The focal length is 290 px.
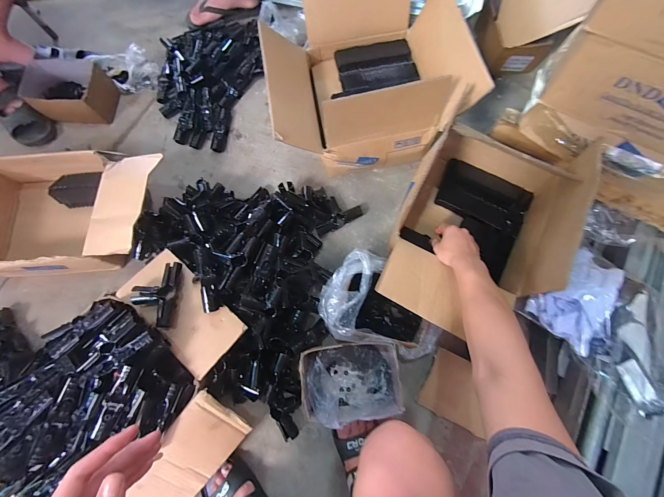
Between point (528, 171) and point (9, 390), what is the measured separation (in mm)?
1200

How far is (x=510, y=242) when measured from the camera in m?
0.739

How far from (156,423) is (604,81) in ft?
3.107

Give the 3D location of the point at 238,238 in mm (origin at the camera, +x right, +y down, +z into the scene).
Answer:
(-206, -21, 641)

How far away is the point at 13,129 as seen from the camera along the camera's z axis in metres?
0.844

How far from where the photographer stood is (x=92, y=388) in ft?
1.618

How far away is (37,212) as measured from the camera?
0.805m

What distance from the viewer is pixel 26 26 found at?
0.876 meters

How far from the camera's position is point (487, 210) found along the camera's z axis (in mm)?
755

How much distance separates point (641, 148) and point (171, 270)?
2.964 ft

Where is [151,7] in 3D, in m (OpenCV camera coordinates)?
(-0.595, -0.797, 0.956)

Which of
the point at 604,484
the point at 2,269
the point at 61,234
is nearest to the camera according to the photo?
the point at 604,484

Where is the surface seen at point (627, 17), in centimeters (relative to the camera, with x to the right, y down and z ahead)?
(38.1, -29.7, 37.3)

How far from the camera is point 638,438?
55.7cm

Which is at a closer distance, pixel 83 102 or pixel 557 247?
pixel 557 247

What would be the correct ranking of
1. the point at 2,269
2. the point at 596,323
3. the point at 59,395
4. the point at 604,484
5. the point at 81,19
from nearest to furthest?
the point at 604,484 < the point at 59,395 < the point at 596,323 < the point at 2,269 < the point at 81,19

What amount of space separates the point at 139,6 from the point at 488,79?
113.0cm

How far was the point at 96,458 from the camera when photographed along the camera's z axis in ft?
0.864

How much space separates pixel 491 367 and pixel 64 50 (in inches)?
53.90

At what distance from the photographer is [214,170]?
0.833 meters

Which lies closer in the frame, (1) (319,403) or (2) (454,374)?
(1) (319,403)

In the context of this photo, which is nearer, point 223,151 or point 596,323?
point 596,323

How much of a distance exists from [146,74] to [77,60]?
0.237 meters
